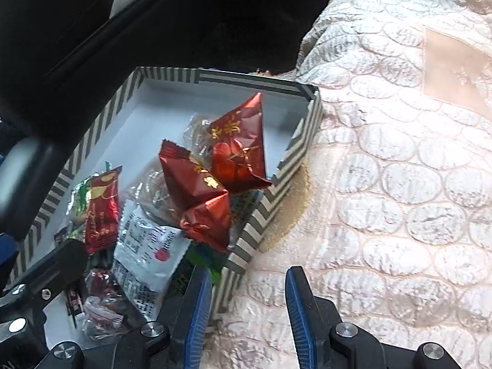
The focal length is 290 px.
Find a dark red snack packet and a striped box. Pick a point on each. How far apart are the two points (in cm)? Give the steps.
Dark red snack packet: at (238, 131), depth ≈ 18.7 cm
Striped box: at (267, 205), depth ≈ 19.1 cm
Difference across the image ≈ 5.1 cm
Depth difference = 19.1 - 18.7 = 0.4 cm
Straight-line distance = √(difference across the image² + depth difference²) = √(5.1² + 0.4²) = 5.1 cm
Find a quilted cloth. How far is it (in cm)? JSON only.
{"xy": [469, 166], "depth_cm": 16.9}
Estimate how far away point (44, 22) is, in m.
0.239
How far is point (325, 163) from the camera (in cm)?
20.9
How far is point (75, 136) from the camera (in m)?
0.348
